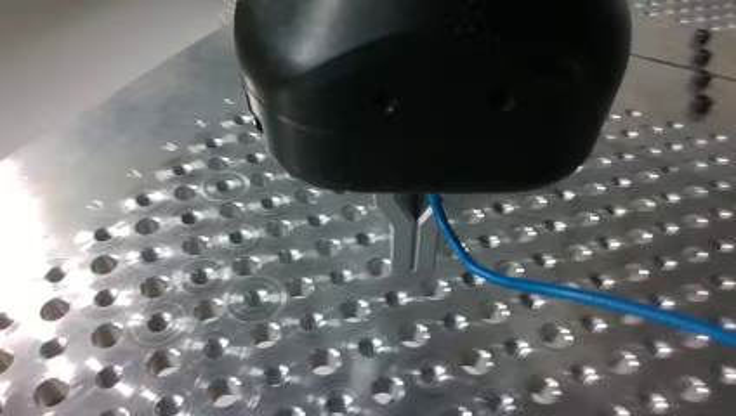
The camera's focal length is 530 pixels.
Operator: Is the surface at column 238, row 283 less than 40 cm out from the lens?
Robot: yes
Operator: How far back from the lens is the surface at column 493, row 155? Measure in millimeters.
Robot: That's 87 mm.
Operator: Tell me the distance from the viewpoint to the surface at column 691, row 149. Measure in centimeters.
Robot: 24.4 cm.
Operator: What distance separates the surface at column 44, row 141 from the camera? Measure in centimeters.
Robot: Somewhere near 21.6 cm.
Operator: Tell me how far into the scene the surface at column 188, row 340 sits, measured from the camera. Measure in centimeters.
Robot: It's 15.6 cm away.
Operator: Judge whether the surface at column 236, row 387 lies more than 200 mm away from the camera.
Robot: no
